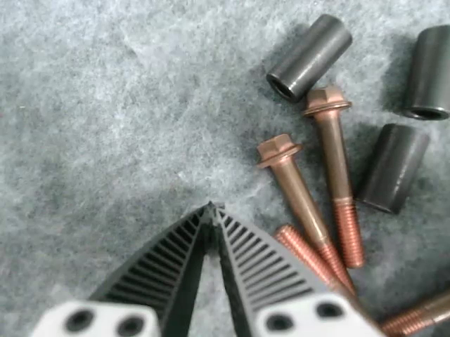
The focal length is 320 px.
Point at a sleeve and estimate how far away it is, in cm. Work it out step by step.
Pixel: (393, 169)
Edges: (377, 208), (409, 126)
Apparent span = √((409 − 377)² + (208 − 126)²) = 88 px
Physical span ≈ 3.3 cm
Distance from the camera = focal length × physical span ÷ apparent span = 320 × 3.3 ÷ 88 = 12.0 cm
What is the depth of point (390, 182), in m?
0.120
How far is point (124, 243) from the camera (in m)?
0.141
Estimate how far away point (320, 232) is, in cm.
12.8
